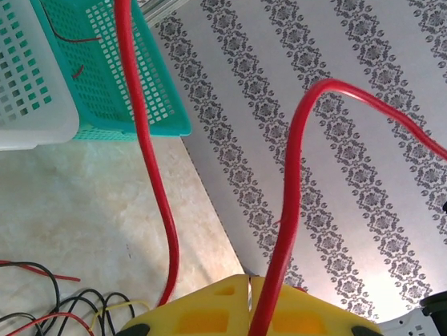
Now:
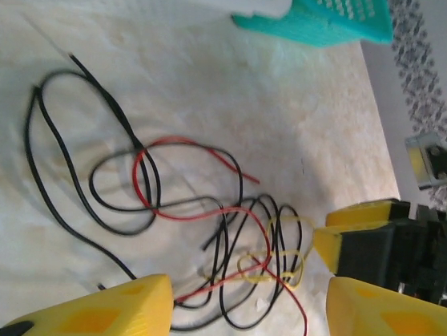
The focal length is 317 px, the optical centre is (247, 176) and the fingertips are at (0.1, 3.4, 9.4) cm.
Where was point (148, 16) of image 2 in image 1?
out of view
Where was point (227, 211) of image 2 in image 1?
[42, 320]
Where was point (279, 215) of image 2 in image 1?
[105, 306]
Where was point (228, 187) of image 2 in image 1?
[43, 295]
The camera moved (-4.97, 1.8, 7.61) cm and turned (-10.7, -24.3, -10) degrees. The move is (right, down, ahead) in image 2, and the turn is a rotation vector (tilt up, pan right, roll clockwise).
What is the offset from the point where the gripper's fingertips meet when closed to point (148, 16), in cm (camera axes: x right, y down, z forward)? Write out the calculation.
In image 1: out of view, so can't triangulate
Estimated depth ~ 26.3 cm
Right of the camera ~ -8.3 cm
Down from the camera ~ -13.5 cm
From the fingertips = (right, down, depth) - fingertips = (-8.3, -13.5, 26.3) - (0.1, 3.4, 9.4) = (-8.4, -16.9, 16.9) cm
If I closed now, would that point be between the fingertips? no
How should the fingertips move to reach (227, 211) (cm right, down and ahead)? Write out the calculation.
In image 1: (42, 320)
Lens distortion: too large to triangulate
Estimated depth ~ 29.4 cm
Right of the camera = (x - centre x) * depth / focal length = (227 - 247) * 29.4 / 317 = -1.9 cm
Down from the camera = (y - centre y) * depth / focal length = (211 - 176) * 29.4 / 317 = 3.2 cm
From the fingertips = (right, down, depth) - fingertips = (-1.9, 3.2, 29.4) - (0.1, 3.4, 9.4) = (-2.0, -0.2, 20.0) cm
If I closed now, would that point be between the fingertips? no
